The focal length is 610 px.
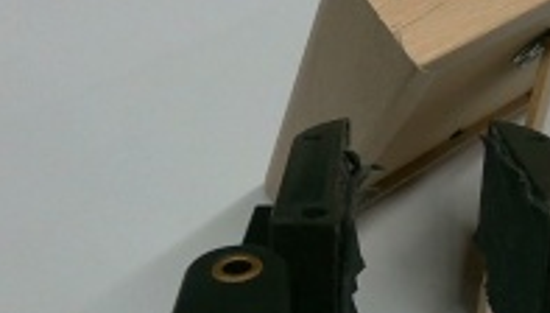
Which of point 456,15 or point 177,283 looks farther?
point 177,283

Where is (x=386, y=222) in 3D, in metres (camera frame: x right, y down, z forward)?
(0.040, 0.023, 0.213)

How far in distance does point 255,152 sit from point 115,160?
0.054 m

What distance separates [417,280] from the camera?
196mm

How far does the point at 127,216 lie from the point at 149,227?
10mm

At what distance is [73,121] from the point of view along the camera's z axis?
0.859ft

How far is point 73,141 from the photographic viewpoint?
255mm

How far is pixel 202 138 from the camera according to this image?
9.79 inches

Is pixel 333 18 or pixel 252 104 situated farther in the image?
pixel 252 104

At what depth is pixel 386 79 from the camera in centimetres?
10.3

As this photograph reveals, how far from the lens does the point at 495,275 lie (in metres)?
0.091

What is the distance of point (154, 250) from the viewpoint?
0.216 meters

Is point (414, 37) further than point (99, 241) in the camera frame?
No

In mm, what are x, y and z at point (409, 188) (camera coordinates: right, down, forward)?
(50, 12, 222)

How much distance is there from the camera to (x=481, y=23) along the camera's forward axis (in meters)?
0.104

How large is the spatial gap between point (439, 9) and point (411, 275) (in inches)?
4.55

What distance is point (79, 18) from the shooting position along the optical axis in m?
0.310

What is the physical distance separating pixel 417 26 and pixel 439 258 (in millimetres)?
118

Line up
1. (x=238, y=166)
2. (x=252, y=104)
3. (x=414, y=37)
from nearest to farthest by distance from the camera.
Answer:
(x=414, y=37) → (x=238, y=166) → (x=252, y=104)

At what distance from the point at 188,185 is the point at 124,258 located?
3.6cm

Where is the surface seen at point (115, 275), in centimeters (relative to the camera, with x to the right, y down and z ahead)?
(-5.2, 3.9, 21.1)

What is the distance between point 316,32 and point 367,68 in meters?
0.020

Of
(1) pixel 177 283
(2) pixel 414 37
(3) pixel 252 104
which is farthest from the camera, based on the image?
(3) pixel 252 104
